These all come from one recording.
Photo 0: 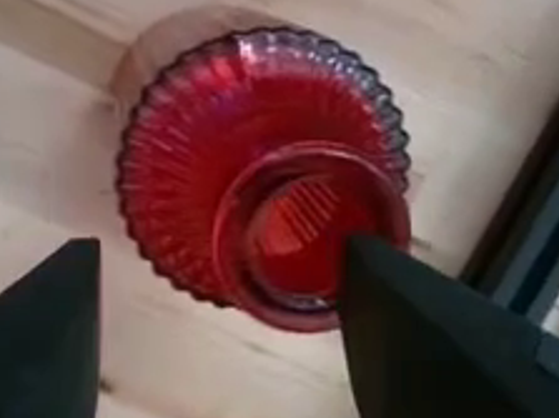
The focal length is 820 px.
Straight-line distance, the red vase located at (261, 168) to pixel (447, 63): 15 cm.
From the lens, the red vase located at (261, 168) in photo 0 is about 12 cm away.
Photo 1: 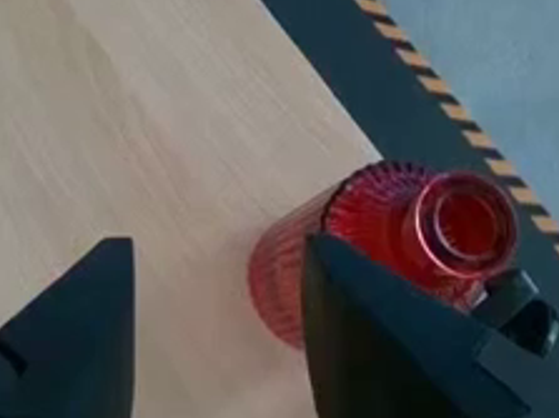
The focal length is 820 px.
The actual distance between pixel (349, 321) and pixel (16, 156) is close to 27 cm.
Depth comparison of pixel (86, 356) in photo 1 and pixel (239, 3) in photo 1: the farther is pixel (239, 3) in photo 1.
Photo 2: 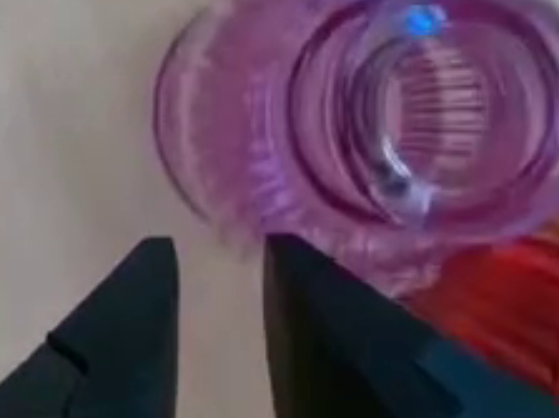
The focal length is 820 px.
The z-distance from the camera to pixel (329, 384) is 8 cm.
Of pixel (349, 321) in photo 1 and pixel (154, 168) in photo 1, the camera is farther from pixel (154, 168) in photo 1.
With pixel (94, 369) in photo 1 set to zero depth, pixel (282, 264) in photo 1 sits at 24 cm.
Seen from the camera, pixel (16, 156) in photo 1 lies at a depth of 32 cm.
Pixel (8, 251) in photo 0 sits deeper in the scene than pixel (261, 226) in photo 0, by 12 cm.
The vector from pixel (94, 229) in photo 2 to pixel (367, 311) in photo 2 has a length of 14 cm.
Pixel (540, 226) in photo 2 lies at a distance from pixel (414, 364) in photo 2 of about 11 cm.
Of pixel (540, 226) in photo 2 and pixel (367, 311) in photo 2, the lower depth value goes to pixel (367, 311) in photo 2.
